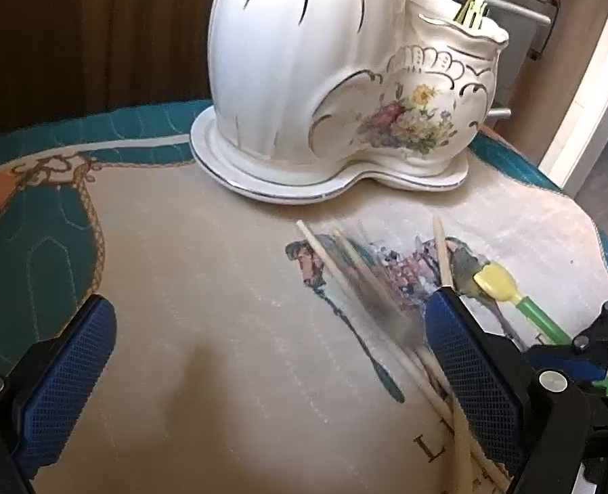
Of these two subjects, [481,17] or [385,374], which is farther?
[481,17]

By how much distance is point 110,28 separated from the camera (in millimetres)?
332

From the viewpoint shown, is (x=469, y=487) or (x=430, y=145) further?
(x=430, y=145)

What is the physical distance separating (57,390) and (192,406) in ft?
0.251

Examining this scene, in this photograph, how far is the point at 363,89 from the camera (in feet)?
0.570

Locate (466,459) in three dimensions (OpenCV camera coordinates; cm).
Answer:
(6.9, 9.2, 15.1)

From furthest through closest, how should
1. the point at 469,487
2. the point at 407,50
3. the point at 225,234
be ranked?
the point at 225,234
the point at 407,50
the point at 469,487

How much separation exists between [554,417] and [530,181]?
12.20 inches

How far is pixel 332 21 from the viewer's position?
147 mm

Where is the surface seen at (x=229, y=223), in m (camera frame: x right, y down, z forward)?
(-0.038, -0.012, 0.214)

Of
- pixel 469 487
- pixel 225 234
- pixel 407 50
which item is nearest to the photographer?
pixel 469 487

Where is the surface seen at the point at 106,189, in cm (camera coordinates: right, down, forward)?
(-10.5, -2.9, 20.3)

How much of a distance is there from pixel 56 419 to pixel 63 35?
37.7 cm

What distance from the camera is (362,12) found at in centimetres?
14.7

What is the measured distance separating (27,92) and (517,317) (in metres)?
0.455

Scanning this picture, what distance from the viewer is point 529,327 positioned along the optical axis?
210 millimetres

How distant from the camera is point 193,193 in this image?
0.223 metres

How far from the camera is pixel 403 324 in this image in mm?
196

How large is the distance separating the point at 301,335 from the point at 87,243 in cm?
10.8

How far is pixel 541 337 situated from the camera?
0.207 m

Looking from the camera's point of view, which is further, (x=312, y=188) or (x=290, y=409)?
(x=312, y=188)

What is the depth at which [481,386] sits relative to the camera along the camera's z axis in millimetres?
85

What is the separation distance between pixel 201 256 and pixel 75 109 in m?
0.299
